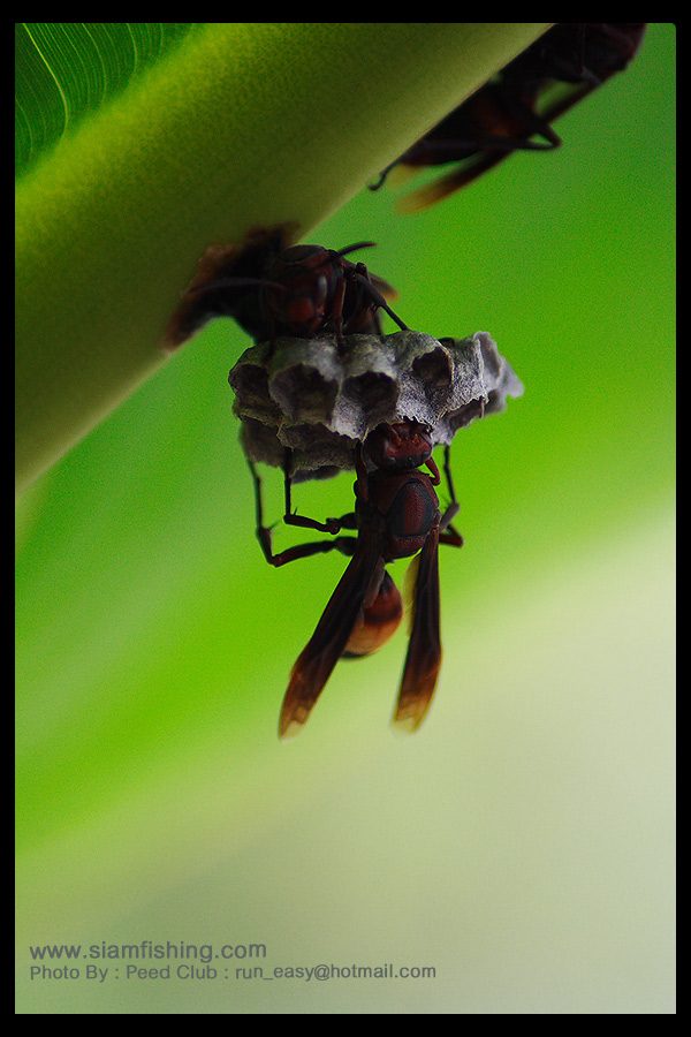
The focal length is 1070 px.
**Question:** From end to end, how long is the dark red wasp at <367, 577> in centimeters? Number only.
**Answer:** 2.3

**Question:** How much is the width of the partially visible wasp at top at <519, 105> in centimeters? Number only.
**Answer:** 0.7

